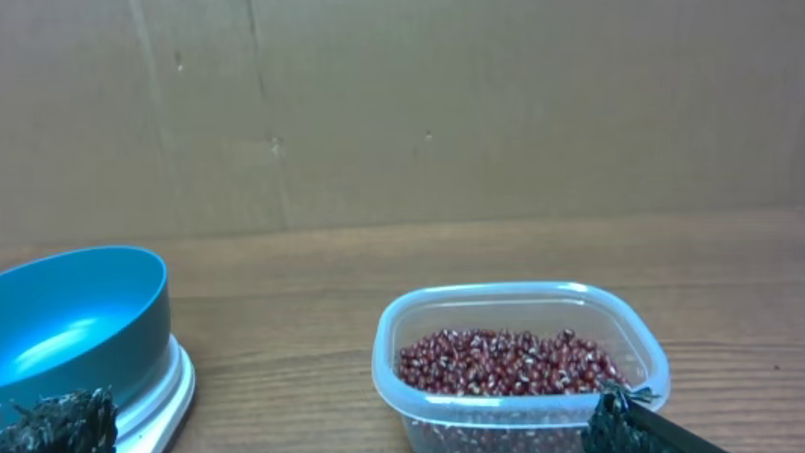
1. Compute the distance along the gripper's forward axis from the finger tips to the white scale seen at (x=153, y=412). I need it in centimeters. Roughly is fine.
18 cm
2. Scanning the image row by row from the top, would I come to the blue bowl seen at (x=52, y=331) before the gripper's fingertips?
Yes
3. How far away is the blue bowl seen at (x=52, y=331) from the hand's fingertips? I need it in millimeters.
383 mm
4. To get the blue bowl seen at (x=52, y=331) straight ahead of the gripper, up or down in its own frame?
Down
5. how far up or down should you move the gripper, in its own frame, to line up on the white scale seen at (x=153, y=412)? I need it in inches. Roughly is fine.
Down 7 in
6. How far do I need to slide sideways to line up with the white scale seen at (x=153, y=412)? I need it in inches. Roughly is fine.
Left 5 in
